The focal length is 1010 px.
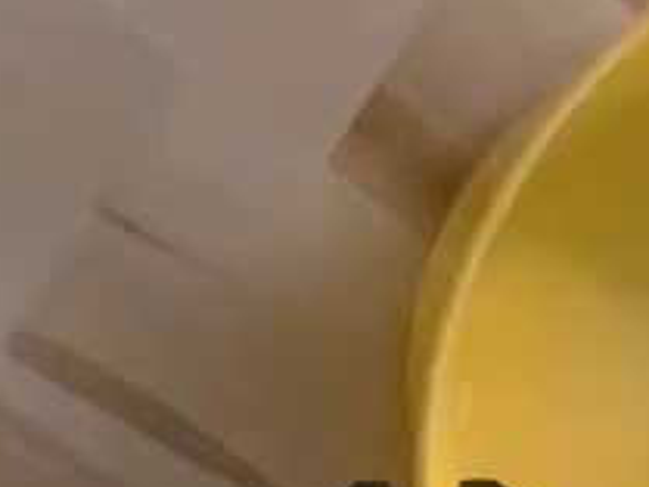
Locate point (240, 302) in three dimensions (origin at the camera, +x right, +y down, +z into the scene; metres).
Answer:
(-0.012, 0.009, 0.145)

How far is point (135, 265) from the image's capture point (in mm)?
141

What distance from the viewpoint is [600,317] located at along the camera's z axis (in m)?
0.153

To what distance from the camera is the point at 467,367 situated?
0.150 m

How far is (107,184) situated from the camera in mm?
139

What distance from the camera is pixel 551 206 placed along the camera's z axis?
0.148 m

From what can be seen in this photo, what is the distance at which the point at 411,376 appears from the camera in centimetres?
14.8

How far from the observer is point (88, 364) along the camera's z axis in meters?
0.142

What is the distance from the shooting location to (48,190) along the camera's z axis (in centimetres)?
13.7

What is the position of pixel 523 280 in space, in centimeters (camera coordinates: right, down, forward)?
(2.9, 0.6, 14.9)

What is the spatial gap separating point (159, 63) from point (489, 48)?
0.046 metres

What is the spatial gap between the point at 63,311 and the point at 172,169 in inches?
0.98

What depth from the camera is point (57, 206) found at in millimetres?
138

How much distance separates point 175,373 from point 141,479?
0.055ft

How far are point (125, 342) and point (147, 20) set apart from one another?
0.145ft

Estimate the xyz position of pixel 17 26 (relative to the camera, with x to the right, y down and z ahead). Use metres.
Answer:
(-0.040, -0.028, 0.134)

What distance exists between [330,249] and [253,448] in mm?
32
